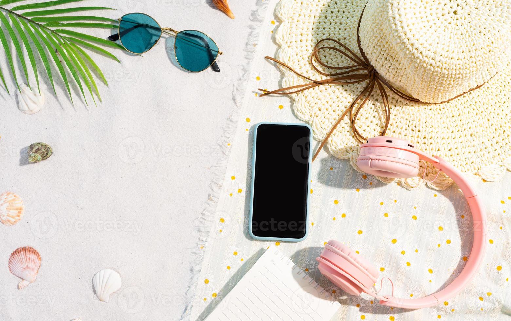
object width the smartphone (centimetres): 7.4
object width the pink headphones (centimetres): 18.0
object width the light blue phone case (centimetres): 7.5
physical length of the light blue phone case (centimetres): 15.2
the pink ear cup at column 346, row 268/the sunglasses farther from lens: sunglasses
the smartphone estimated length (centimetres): 15.1
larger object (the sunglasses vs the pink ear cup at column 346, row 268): sunglasses
